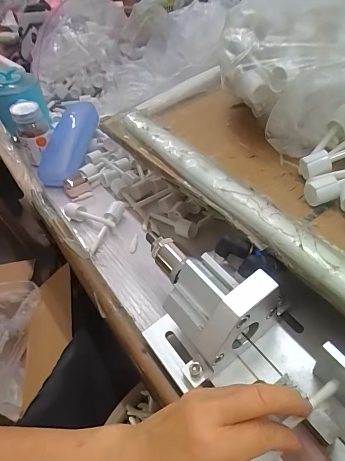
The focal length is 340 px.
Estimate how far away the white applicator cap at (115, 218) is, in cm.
42.5
